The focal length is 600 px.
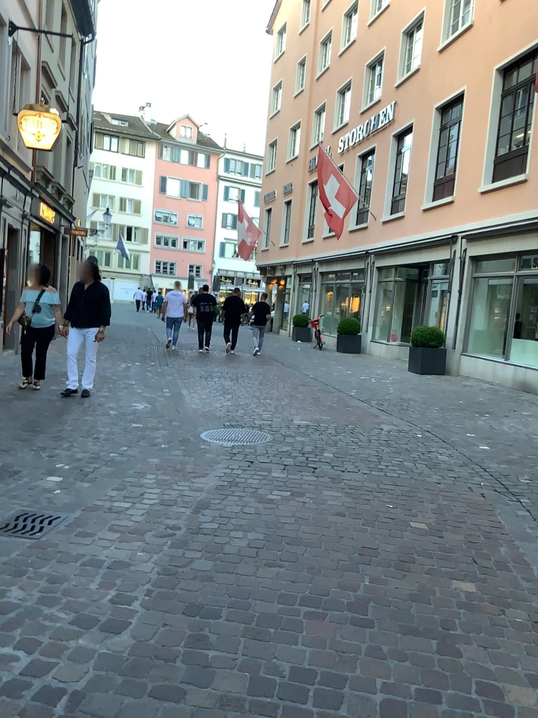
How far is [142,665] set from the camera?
6.69 ft

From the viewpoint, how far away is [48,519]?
3266 mm

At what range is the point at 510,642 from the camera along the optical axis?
2400 mm

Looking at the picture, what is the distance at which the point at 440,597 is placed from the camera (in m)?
2.72

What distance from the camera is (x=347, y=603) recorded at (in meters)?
2.58

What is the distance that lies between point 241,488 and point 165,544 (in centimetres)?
110

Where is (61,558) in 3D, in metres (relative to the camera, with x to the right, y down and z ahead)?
(-0.96, 0.97, 2.80)

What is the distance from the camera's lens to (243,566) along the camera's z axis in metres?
2.86

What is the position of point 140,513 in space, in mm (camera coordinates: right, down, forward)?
(-741, 939, 3467)

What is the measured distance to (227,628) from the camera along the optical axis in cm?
230

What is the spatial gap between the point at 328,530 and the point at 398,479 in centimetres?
134

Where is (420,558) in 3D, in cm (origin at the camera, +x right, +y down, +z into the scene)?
(80, 109, 315)

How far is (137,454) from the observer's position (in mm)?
4707

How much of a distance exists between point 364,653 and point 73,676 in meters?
1.03

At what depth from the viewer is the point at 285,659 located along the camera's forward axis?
213cm

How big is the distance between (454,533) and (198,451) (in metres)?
2.18
